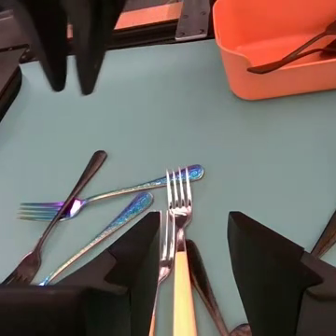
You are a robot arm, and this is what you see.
what's the forward distance to the silver fork at [178, 200] from the fingertips along the tool axis
1. 0.187 m
2. 0.287 m
3. 0.438 m
Answer: 1.
